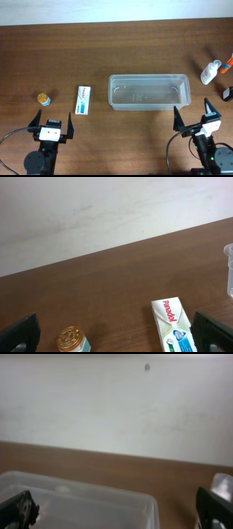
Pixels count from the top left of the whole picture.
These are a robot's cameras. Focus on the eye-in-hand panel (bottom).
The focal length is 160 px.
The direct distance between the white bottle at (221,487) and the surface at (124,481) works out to 10.5 inches.
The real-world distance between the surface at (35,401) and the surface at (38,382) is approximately 3.3 inches.
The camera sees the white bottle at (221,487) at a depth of 10.8 inches.
